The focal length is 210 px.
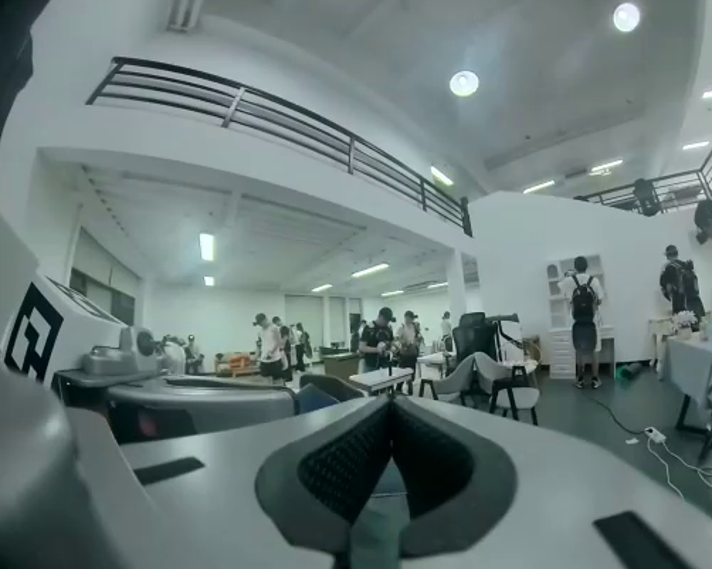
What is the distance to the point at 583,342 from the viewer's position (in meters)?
1.76

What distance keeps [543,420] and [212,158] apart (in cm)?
400.7

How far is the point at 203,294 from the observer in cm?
567.2

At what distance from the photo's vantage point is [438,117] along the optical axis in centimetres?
440.3

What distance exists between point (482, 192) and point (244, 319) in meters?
8.62

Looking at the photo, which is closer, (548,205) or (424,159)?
(548,205)

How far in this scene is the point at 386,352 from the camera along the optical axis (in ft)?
9.44

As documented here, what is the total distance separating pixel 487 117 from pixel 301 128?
499.4 cm

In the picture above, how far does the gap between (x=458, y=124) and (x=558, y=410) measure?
651.3 centimetres

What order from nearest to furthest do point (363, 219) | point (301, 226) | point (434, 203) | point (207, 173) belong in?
point (207, 173)
point (363, 219)
point (301, 226)
point (434, 203)

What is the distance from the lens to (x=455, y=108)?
407.0 centimetres

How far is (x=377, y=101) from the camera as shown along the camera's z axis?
11.216ft

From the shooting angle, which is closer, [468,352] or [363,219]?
[468,352]

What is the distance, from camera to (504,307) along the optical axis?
3.63m

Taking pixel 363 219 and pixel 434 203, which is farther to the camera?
pixel 434 203

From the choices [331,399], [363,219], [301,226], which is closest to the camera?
[331,399]

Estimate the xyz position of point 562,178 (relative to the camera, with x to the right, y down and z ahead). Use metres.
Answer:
(7.617, -4.184, 5.383)

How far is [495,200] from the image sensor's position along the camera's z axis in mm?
3947

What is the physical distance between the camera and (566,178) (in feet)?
17.25

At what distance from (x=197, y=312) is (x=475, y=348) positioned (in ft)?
22.32

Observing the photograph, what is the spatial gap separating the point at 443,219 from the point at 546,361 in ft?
11.38

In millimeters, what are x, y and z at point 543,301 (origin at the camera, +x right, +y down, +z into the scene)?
(3333, 298, 2947)

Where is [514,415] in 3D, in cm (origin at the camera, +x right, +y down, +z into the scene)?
(110.1, 94.9, 112.9)
